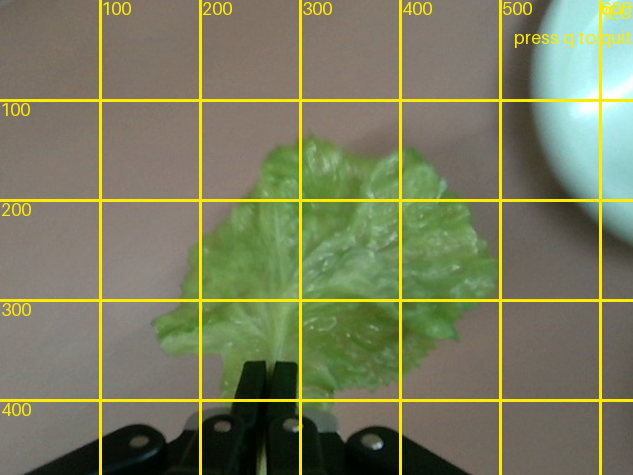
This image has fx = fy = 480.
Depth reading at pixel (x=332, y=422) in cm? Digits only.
14.0

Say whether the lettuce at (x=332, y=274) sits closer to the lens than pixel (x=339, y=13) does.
Yes

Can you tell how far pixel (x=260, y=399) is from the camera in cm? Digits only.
14.0

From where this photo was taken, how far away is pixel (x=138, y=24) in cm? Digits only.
29.2

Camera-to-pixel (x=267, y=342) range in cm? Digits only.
17.1

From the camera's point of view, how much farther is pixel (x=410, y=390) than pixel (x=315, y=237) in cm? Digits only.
11.6

